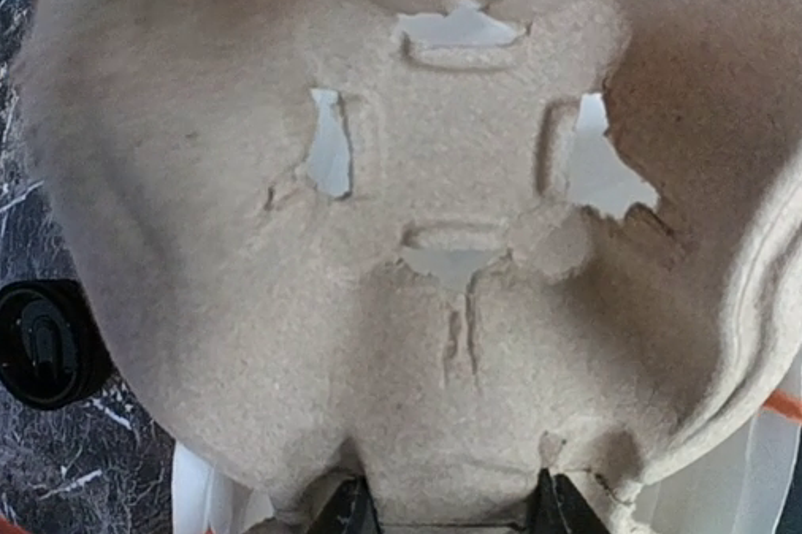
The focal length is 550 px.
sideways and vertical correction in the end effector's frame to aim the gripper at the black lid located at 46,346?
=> 27.7 centimetres left, 11.9 centimetres down
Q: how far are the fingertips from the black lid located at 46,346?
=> 34.7 centimetres
